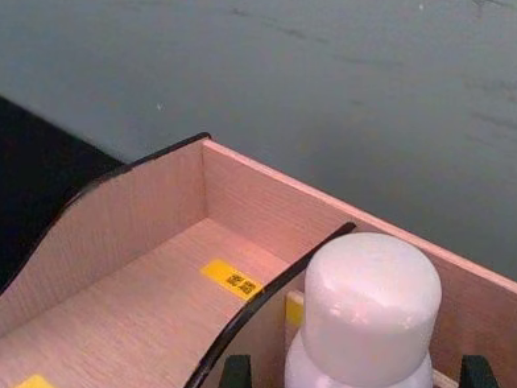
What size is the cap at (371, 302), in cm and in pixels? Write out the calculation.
Actual span ~ 4.4 cm
Opposite edges: (365, 385), (377, 234)
Span in the image = sqrt((377 - 365)**2 + (385 - 234)**2) = 151 px
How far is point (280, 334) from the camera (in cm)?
22.6
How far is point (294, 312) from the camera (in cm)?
21.9
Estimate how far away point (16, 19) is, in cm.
54.0
